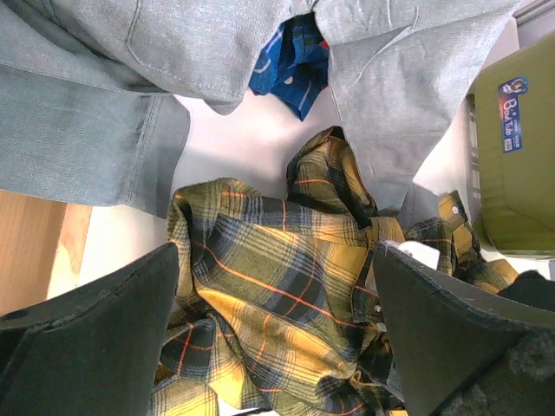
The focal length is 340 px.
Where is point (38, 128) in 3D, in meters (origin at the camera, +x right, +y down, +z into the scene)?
(-0.153, -0.051, 0.212)

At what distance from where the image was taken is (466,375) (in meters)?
0.07

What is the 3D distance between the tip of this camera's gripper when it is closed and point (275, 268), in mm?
107

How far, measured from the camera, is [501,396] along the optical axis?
66 millimetres

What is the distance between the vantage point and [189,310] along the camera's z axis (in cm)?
28.5

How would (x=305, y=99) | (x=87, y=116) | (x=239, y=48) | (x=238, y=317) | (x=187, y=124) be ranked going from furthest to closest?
(x=305, y=99) → (x=187, y=124) → (x=238, y=317) → (x=87, y=116) → (x=239, y=48)

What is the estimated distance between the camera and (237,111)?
36.6cm

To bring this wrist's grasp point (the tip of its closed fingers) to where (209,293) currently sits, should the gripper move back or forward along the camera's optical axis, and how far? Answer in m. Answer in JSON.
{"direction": "forward", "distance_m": 0.102}

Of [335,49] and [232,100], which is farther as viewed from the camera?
[335,49]

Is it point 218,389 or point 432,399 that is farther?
point 218,389

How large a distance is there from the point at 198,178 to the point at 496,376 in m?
0.30

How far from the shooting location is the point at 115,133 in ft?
0.82

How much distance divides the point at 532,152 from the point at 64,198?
0.59 metres

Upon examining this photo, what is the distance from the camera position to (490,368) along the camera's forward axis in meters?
0.07

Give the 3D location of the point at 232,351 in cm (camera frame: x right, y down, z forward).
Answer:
(-4.1, 12.3, 28.9)

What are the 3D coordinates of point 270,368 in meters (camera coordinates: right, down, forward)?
(-0.007, 0.131, 0.275)

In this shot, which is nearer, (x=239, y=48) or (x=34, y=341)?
(x=34, y=341)

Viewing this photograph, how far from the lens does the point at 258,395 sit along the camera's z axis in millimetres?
312

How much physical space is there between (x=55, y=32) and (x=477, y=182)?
616 millimetres

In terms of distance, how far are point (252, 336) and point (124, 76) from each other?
22.1cm

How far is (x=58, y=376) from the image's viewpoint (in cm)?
6.8

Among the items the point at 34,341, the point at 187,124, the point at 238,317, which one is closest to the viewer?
the point at 34,341

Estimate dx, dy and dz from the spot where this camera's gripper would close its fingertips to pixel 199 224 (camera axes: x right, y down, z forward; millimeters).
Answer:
(-54, -7, 87)

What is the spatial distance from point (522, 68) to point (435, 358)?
2.036 feet

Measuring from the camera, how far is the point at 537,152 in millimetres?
490

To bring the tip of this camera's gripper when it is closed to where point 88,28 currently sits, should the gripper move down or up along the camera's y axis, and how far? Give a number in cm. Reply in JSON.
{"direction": "up", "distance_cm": 11.3}
